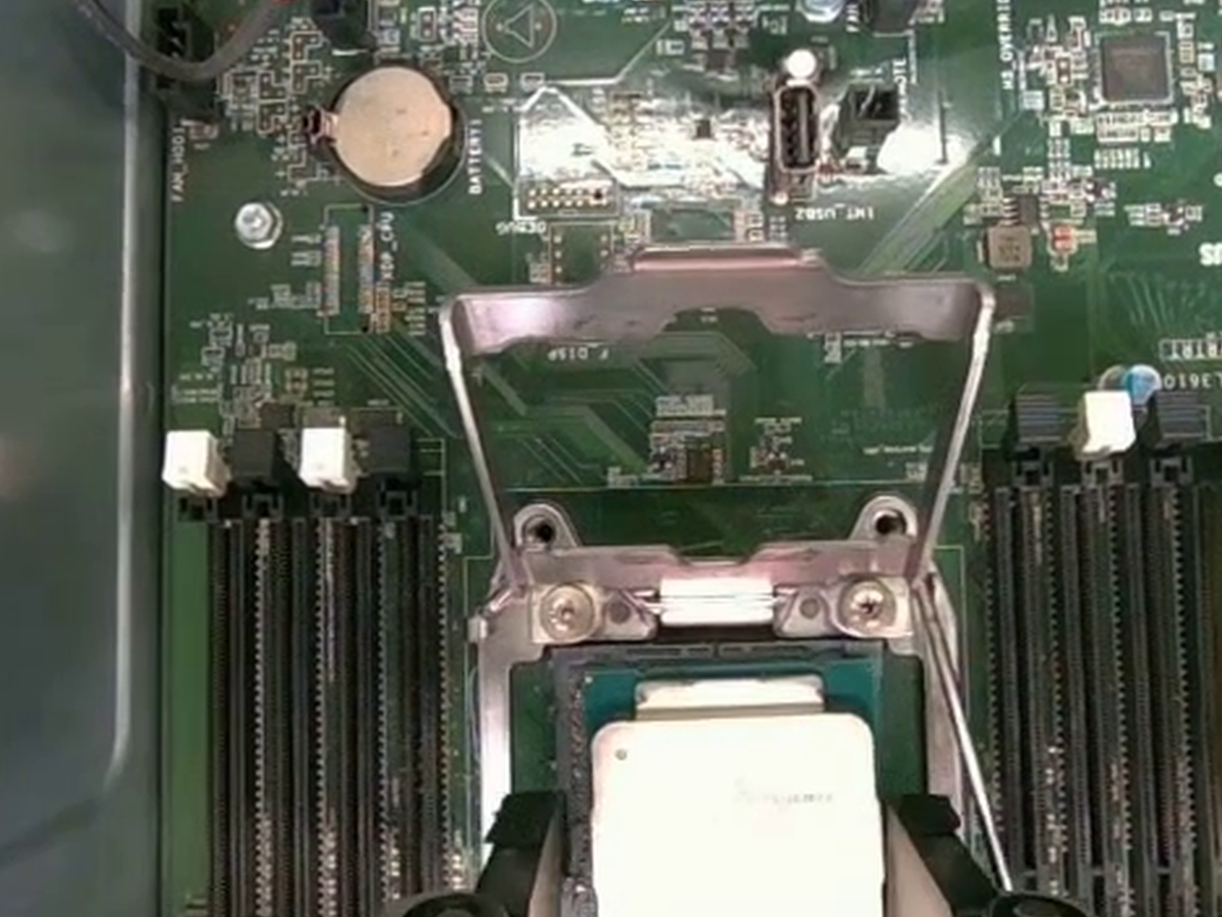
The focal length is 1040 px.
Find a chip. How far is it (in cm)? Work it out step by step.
Pixel: (1134, 64)
Edge pixels: (1100, 69), (1171, 69)
Span in pixels = 1171 - 1100 = 71 px
True span ≈ 1.2 cm
Distance from the camera = focal length * true span / span in pixels = 1040 * 1.2 / 71 = 17.6 cm
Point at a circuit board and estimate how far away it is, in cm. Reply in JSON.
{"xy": [1205, 181], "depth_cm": 16.9}
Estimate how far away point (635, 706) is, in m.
0.157
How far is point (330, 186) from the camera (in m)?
0.172
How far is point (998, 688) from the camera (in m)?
0.162
